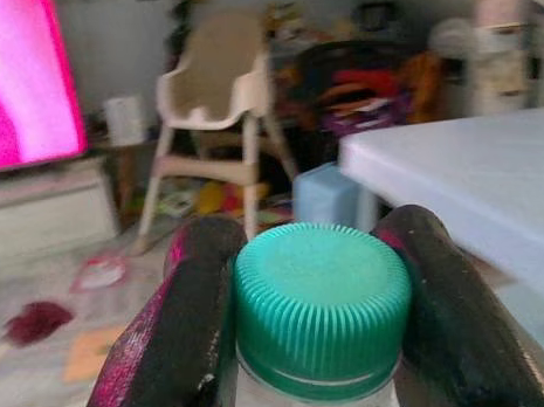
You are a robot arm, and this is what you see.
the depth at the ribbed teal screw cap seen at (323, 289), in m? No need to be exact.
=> 0.07 m or so.
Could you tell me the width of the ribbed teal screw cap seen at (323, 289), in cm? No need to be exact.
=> It measures about 3 cm.
